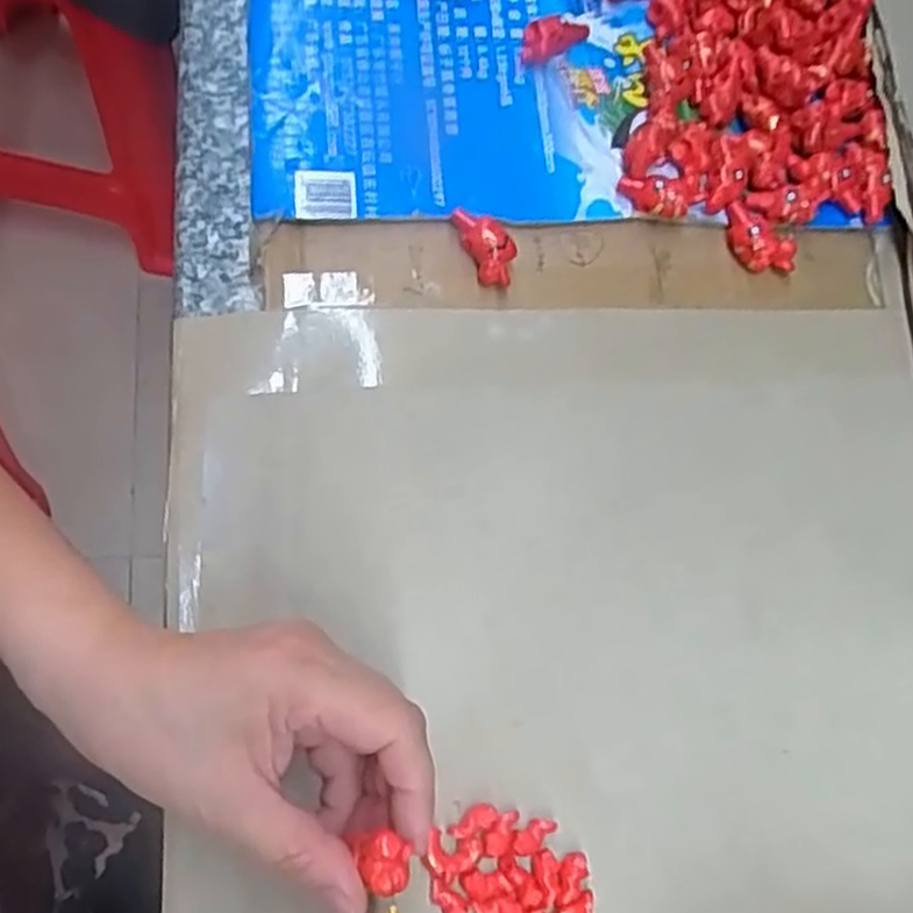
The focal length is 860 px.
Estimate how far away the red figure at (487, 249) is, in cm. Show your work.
Edge pixels: (462, 209), (499, 289)
Actual size ≈ 3.8 cm
Size in pixels = √((499 - 462)² + (289 - 209)²) = 88 px
Distance from the camera = focal length · actual size / size in pixels = 860 · 3.8 / 88 = 37.1 cm
